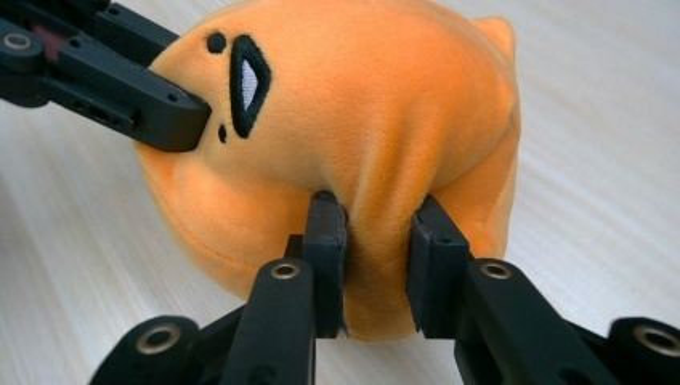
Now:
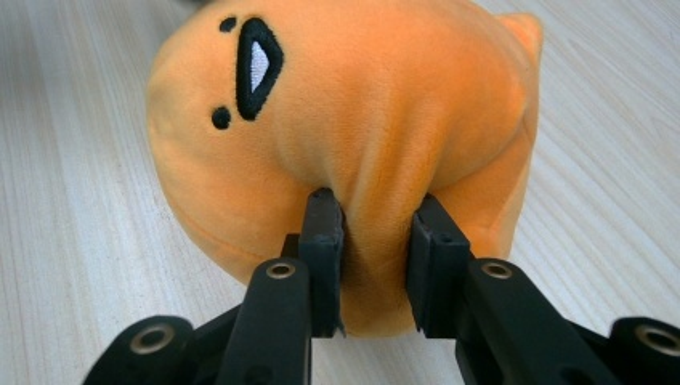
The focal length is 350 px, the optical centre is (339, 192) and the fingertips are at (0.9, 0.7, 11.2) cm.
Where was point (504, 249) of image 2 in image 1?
[500, 248]
